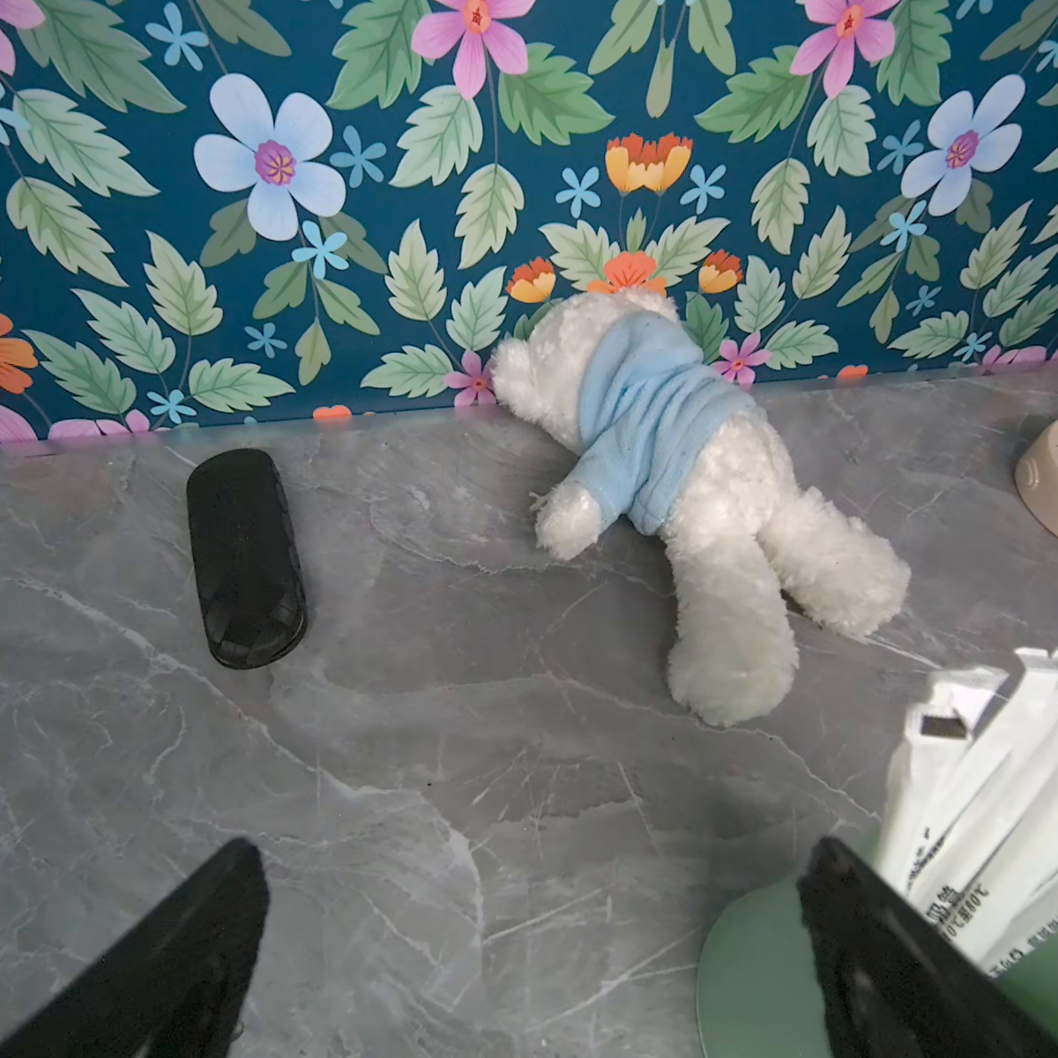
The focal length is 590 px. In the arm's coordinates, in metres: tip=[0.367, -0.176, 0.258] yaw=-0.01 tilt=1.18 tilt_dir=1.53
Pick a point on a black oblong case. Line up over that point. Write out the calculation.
Black oblong case: at (245, 549)
Spot straight below the gripper: (507, 1003)
Offset right in the picture ≈ -0.177 m
Offset up in the picture ≈ 0.215 m
Picture right, in the arm's axes = (cos(yaw), sin(yaw)) = (cos(-0.01), sin(-0.01)) = (1.000, -0.010)
Picture up, in the arm's axes = (-sin(yaw), cos(yaw)) = (0.010, 1.000)
Move = offset right * picture right + offset up * picture up = -0.177 * (1.000, -0.010) + 0.215 * (0.010, 1.000) = (-0.175, 0.217) m
Target = tip + move = (0.367, -0.176) + (-0.175, 0.217) = (0.192, 0.041) m
Length of the move = sqrt((-0.175)^2 + 0.217^2) = 0.279 m
Already lined up (within 0.02 m)? 0.279 >= 0.02, so no
